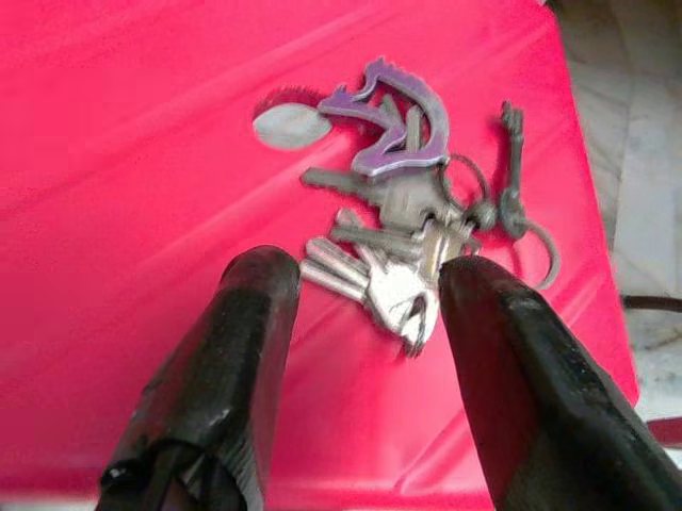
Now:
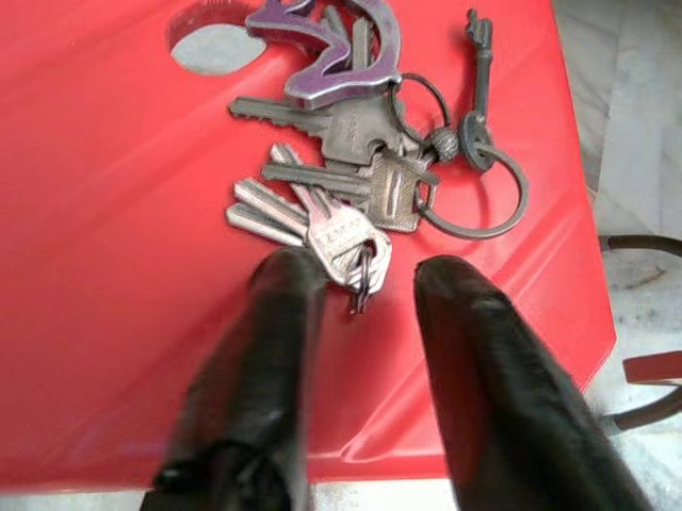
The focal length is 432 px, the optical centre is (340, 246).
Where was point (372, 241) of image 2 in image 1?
[423, 296]
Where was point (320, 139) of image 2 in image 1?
[378, 208]
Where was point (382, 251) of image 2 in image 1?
[431, 305]
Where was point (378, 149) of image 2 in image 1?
[429, 217]
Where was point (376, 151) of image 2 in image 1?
[427, 219]
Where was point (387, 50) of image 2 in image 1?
[437, 134]
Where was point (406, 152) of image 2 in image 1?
[452, 220]
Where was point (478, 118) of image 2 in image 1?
[513, 193]
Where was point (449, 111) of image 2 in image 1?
[487, 186]
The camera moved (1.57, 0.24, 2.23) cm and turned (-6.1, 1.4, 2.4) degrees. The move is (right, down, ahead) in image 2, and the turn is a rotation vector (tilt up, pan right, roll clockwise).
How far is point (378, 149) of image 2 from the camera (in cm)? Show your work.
In image 1: (429, 217)
Lens distortion: small
With the camera's turn undone = (429, 217) rotated by (6.1, -1.4, -2.4) degrees = (417, 167)
Disparity in x = 417 − 378 = 39 px
Pixels from centre = 417 − 340 = 77 px
Depth = (focal length × move right − pixels from centre × move ahead) / disparity = (432 × 1.57 − 77 × 2.23) / 39 = (678.24 − 171.71) / 39 = 506.53 / 39 = 13.0 cm
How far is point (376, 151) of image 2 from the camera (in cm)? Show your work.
In image 1: (427, 219)
Lens distortion: small
With the camera's turn undone = (427, 219) rotated by (6.1, -1.4, -2.4) degrees = (415, 169)
Disparity in x = 415 − 376 = 39 px
Pixels from centre = 415 − 340 = 75 px
Depth = (focal length × move right − pixels from centre × move ahead) / disparity = (432 × 1.57 − 75 × 2.23) / 39 = (678.24 − 167.25) / 39 = 510.99 / 39 = 13.1 cm
